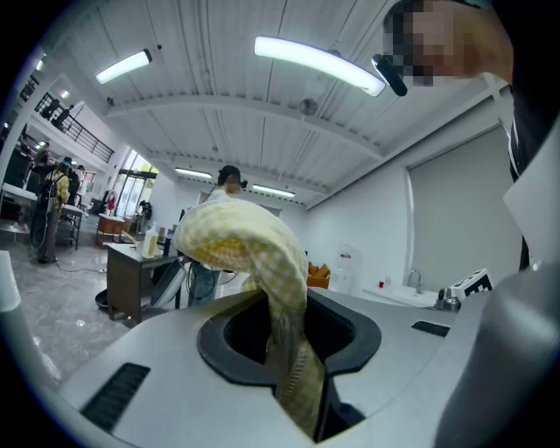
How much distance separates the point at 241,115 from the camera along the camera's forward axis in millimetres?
1694

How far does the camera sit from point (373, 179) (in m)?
2.19

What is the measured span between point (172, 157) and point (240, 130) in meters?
2.43

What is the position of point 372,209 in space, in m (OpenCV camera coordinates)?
(1.582, -0.260, 2.114)

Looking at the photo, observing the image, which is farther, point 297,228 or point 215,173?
point 297,228

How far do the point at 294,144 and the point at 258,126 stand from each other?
712 millimetres

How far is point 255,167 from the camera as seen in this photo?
125.12 inches

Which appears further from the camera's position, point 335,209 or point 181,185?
point 181,185

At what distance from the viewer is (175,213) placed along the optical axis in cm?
400.1

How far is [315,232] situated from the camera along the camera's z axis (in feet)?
13.68

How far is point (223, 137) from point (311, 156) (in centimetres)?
178.2

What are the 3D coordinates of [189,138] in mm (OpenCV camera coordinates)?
(-2067, -1874, 2245)

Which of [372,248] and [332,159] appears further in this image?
[332,159]

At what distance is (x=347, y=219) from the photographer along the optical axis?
9.035 feet

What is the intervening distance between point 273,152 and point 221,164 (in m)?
1.49

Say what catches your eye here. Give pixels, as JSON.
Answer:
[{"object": "clothing", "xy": [235, 241]}]

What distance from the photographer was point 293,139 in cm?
209.0

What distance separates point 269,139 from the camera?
2.18 metres
